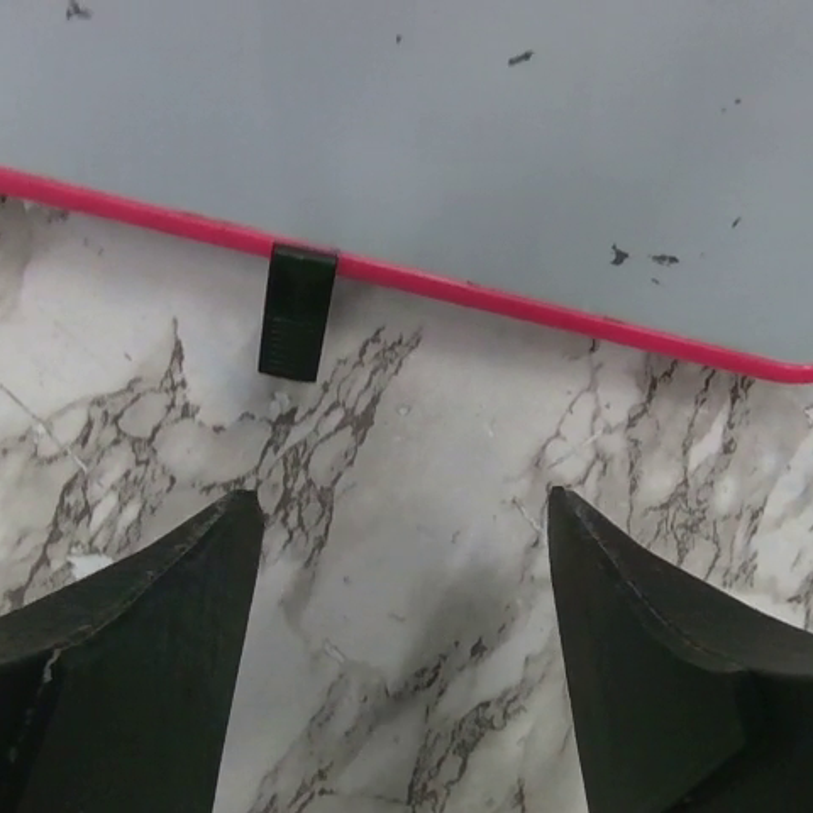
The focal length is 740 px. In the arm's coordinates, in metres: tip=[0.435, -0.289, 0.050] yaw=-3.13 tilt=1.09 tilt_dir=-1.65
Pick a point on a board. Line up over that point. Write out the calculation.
Board: at (422, 138)
Spot straight below the gripper: (386, 517)
Gap right in the picture ≈ 0.000 m
Gap up in the picture ≈ 0.066 m
Picture right, in the arm's axes = (cos(yaw), sin(yaw)) = (cos(-3.13), sin(-3.13)) = (-1.000, -0.012)
Picture up, in the arm's axes = (-sin(yaw), cos(yaw)) = (0.012, -1.000)
Move = gap right × picture right + gap up × picture up = 0.000 × (-1.000, -0.012) + 0.066 × (0.012, -1.000) = (0.001, -0.066) m
New position = tip + move = (0.435, -0.289) + (0.001, -0.066) = (0.436, -0.355) m
Distance to move = √(0.001² + (-0.066)²) = 0.066 m
Lined up already (within 0.02 m)? 0.066 ≥ 0.02, so no
